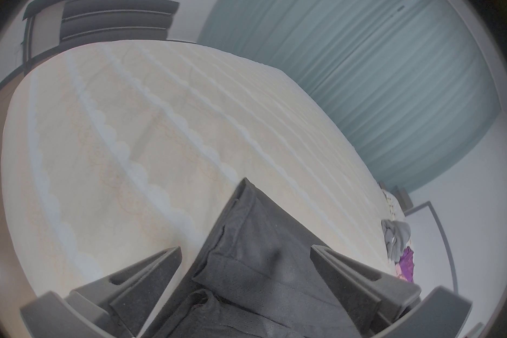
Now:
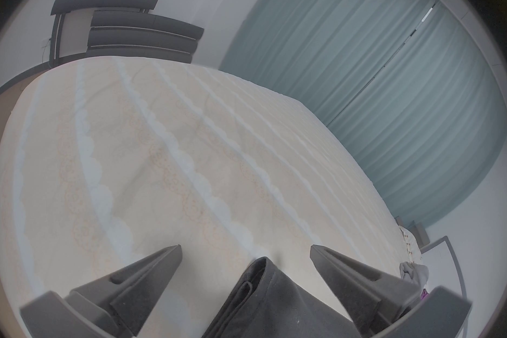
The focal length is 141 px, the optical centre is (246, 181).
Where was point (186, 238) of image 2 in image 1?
[187, 172]
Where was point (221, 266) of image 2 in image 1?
[215, 191]
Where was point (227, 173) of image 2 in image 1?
[213, 129]
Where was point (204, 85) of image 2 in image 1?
[186, 60]
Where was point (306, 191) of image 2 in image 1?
[283, 145]
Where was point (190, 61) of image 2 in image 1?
[167, 36]
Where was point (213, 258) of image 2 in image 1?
[208, 186]
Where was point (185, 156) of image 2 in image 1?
[180, 117]
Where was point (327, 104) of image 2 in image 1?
[310, 72]
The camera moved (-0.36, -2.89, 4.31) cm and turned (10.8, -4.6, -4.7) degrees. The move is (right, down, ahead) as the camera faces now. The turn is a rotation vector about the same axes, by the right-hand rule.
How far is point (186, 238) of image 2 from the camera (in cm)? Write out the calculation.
Match in image 1: (187, 172)
Lens distortion: too large to triangulate
Depth by eye: about 9.4 cm
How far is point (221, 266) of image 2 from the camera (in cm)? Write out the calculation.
Match in image 1: (215, 191)
Lens distortion: too large to triangulate
Depth by eye: about 9.5 cm
